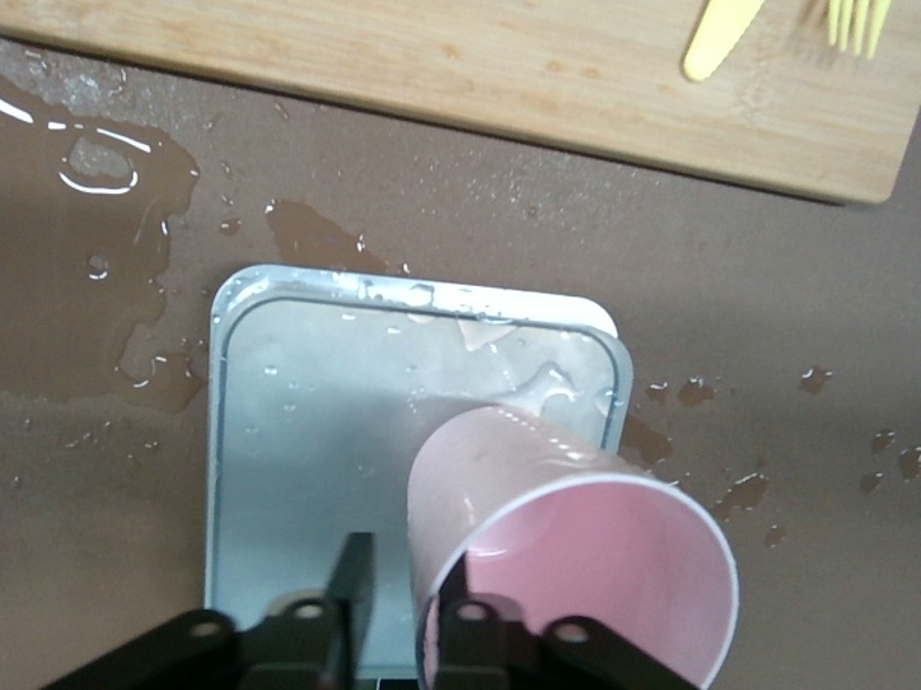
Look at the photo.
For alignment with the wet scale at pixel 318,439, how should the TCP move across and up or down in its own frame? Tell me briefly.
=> I'd say 31 millimetres to the left and 36 millimetres up.
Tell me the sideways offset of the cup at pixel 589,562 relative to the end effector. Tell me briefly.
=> Looks like 59 millimetres to the right.
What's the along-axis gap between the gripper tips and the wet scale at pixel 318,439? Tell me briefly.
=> Approx. 34 millimetres.
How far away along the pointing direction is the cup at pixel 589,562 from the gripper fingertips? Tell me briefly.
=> 30 millimetres along the approach axis.
